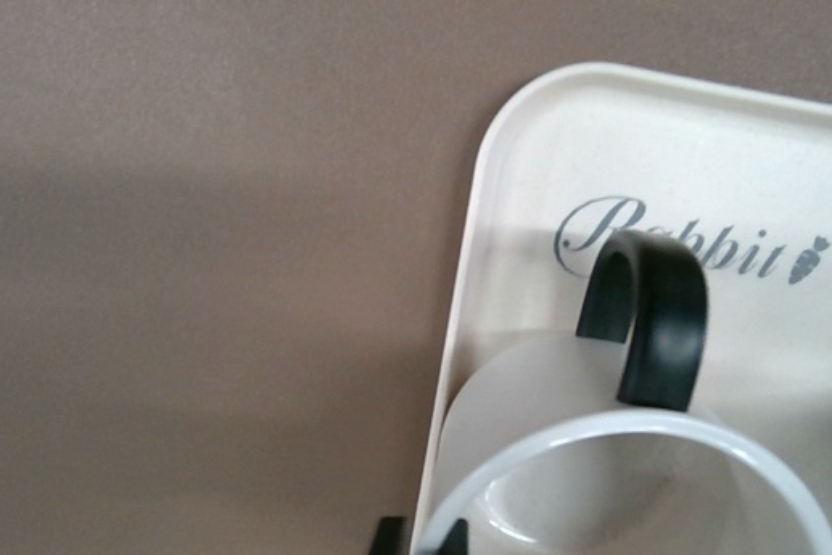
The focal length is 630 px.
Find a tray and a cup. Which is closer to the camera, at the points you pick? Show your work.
Tray: at (824, 214), depth ≈ 19.5 cm
Cup: at (605, 494), depth ≈ 21.8 cm
Comparison: 19.5 < 21.8
Answer: tray
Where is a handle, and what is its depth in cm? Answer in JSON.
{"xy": [644, 287], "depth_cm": 13.4}
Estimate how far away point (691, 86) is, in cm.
18.2
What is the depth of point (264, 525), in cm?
23.1
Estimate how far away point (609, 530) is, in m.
0.221
